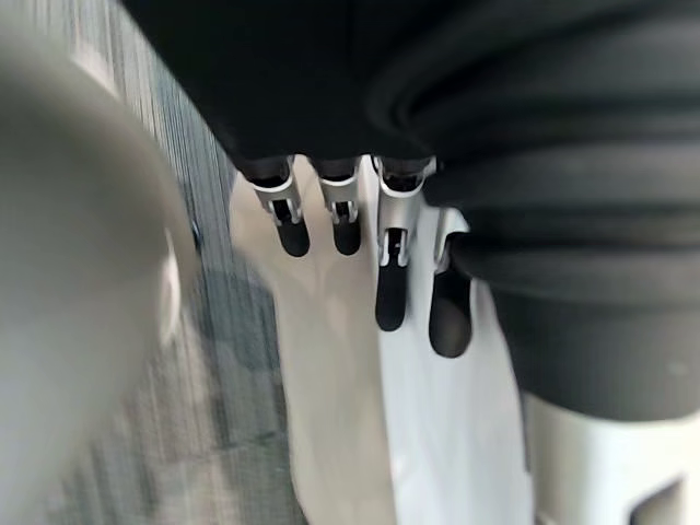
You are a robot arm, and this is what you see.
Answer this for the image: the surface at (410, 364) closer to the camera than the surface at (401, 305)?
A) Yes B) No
B)
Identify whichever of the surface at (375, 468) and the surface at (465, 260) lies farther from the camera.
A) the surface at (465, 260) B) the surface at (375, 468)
B)
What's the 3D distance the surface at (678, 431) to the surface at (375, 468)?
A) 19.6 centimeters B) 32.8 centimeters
A)
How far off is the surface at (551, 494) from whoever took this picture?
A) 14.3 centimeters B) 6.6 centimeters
B)
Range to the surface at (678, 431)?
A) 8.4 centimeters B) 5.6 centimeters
B)
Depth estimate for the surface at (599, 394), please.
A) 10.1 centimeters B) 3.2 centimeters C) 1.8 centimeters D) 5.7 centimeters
D)
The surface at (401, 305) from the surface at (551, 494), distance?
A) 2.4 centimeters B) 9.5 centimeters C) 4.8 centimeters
B)
